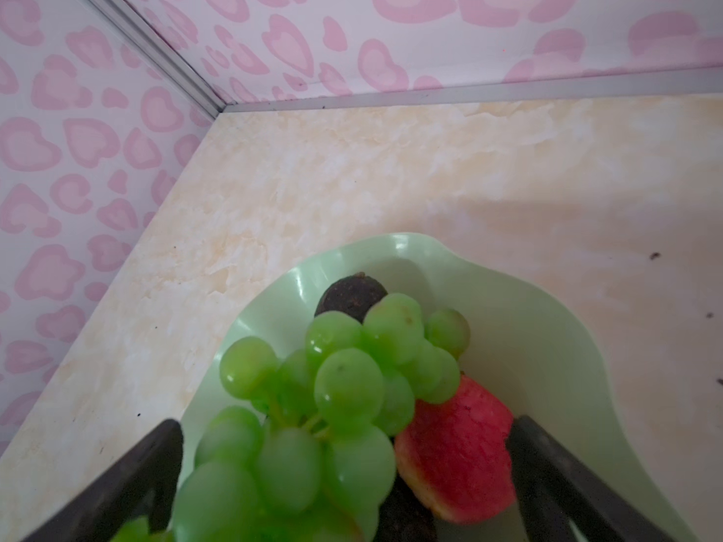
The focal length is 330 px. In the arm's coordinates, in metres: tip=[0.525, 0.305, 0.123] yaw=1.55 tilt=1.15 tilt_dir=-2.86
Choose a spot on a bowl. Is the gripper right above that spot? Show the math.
Bowl: at (533, 356)
Spot straight below the gripper: (413, 449)
Gap right in the picture ≈ 0.051 m
Gap up in the picture ≈ 0.027 m
Picture right, in the arm's axes = (cos(yaw), sin(yaw)) = (cos(1.55), sin(1.55)) = (0.021, 1.000)
Picture up, in the arm's axes = (-sin(yaw), cos(yaw)) = (-1.000, 0.021)
Move = gap right × picture right + gap up × picture up = 0.051 × (0.021, 1.000) + 0.027 × (-1.000, 0.021) = (-0.026, 0.052) m
Goal = tip + move = (0.525, 0.305) + (-0.026, 0.052) = (0.499, 0.357) m
Distance to move = √((-0.026)² + 0.052²) = 0.058 m
Lined up (within 0.02 m)? 0.058 ≥ 0.02, so no
